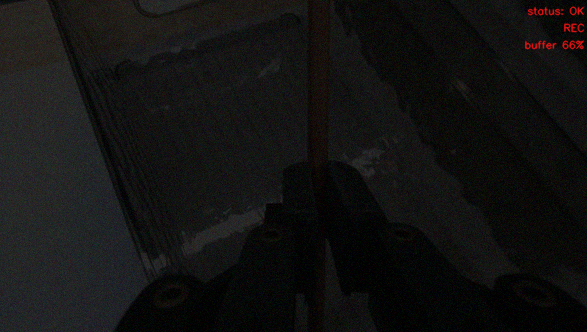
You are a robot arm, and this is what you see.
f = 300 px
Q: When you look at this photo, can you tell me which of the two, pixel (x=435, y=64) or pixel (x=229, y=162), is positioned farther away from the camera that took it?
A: Pixel (x=229, y=162).
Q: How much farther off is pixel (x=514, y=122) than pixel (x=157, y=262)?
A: 2.3 inches.
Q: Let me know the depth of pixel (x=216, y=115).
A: 8.1 inches.
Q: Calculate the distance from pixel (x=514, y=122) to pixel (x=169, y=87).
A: 8.3 inches.
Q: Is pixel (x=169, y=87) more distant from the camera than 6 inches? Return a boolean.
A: True
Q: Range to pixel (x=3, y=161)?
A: 7.0 inches.
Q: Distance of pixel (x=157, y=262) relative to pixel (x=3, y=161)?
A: 6.1 inches.
